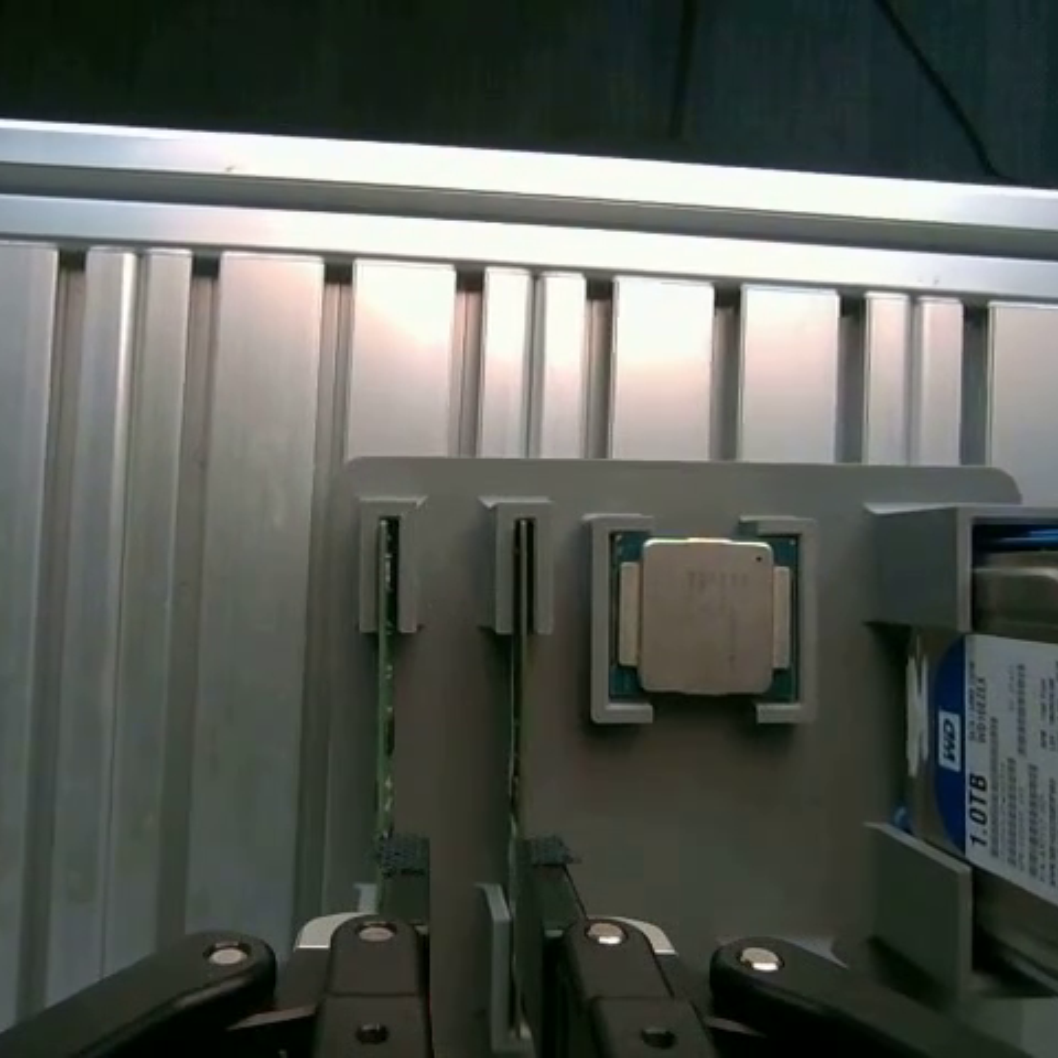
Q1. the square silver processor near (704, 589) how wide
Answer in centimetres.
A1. About 3.8cm, judging by the image.

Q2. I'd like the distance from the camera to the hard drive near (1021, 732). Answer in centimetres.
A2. Approximately 20.5cm.

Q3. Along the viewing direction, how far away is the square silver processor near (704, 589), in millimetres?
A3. Depth: 241mm.

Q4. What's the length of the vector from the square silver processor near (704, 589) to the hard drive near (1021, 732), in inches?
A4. About 3.2in, straight-line.

